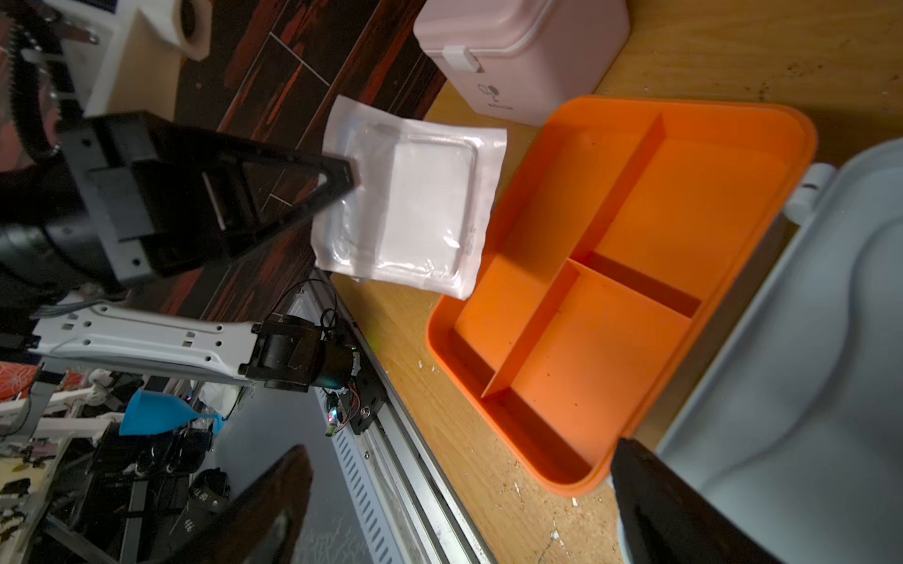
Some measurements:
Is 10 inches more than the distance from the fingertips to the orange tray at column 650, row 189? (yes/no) yes
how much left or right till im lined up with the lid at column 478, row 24 right: 0.7 inches
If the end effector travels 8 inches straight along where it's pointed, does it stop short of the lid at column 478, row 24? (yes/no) yes
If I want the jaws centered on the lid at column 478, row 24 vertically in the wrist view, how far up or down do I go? up: 6.4 inches
